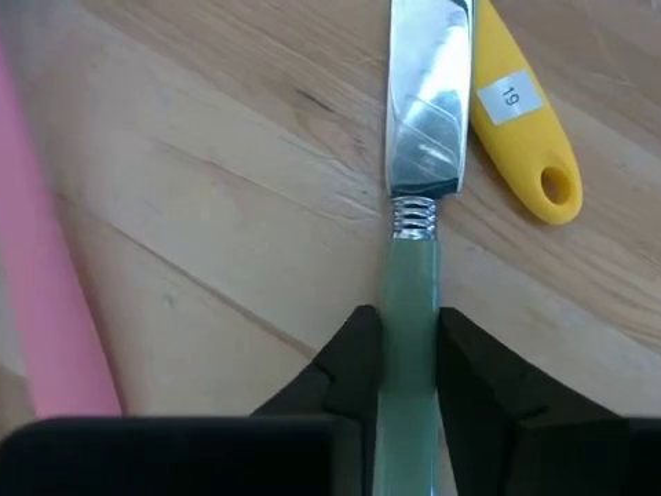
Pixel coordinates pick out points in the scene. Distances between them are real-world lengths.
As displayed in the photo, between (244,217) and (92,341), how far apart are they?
0.156 ft

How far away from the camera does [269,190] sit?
114mm

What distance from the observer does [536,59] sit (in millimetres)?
110

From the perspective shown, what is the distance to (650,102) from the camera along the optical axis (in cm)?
10.8

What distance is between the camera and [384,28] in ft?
0.37

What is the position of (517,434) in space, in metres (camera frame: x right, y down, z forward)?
(0.024, 0.024, 0.056)

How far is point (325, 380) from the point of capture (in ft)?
0.23

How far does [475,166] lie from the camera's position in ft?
0.36

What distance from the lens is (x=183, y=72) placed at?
0.379 feet

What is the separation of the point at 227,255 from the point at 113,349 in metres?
0.04

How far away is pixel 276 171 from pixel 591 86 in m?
0.08

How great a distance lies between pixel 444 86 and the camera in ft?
0.33

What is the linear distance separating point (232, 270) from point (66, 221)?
0.04 metres

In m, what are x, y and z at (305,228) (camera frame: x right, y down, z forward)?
(-0.006, -0.005, 0.113)
